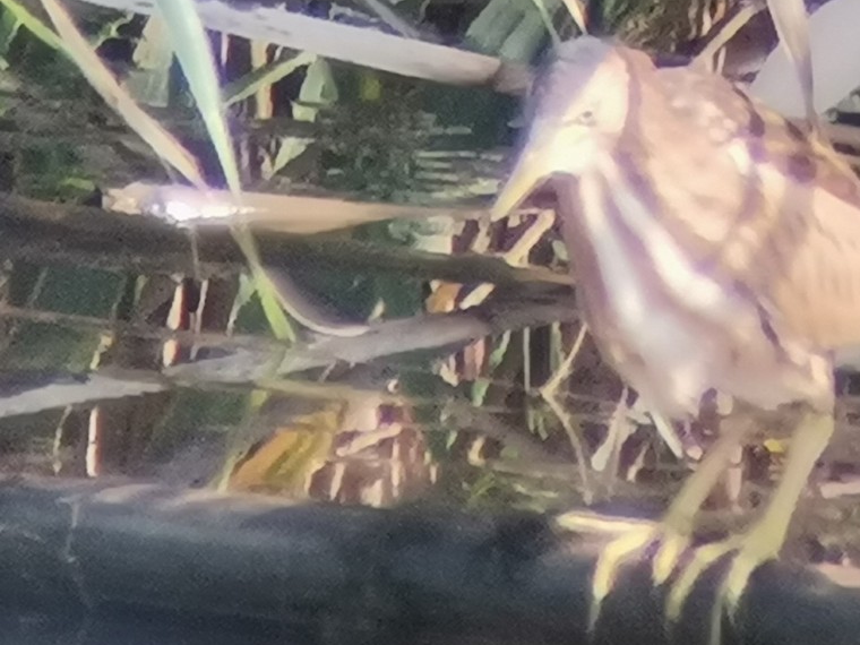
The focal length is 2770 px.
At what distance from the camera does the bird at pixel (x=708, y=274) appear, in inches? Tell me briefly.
The bird at pixel (x=708, y=274) lies at roughly 41.7in from the camera.
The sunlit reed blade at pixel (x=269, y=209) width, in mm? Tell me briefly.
Width-wise, the sunlit reed blade at pixel (x=269, y=209) comes in at 14mm.
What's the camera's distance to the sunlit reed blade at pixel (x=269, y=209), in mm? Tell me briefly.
Looking through the camera, the sunlit reed blade at pixel (x=269, y=209) is about 1072mm away.
